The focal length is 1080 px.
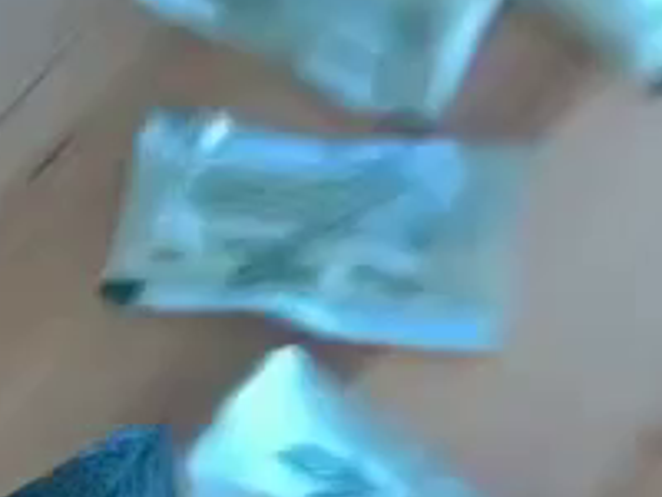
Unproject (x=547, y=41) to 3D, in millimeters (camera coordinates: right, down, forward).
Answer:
(35, -33, 174)

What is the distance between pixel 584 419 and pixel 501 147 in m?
0.045

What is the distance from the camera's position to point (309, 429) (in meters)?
0.162

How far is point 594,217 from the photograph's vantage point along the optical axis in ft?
0.543

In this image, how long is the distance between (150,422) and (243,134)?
49 millimetres

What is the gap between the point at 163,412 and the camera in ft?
0.559

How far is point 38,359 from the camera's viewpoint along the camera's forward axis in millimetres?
177

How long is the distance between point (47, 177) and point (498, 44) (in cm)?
7.8

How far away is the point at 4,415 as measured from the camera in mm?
176

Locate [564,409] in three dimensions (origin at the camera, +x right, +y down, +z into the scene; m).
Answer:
(0.035, 0.024, 0.159)

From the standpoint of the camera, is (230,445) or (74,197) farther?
(74,197)

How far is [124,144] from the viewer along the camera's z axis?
18.4cm

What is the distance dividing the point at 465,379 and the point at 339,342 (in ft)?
0.067

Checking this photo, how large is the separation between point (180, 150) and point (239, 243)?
19 millimetres

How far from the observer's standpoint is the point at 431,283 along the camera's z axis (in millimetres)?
166

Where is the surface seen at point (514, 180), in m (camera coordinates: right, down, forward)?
(0.029, -0.011, 0.169)

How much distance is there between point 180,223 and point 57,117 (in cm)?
3.2

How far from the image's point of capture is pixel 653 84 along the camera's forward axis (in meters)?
0.169

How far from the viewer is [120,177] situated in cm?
18.2
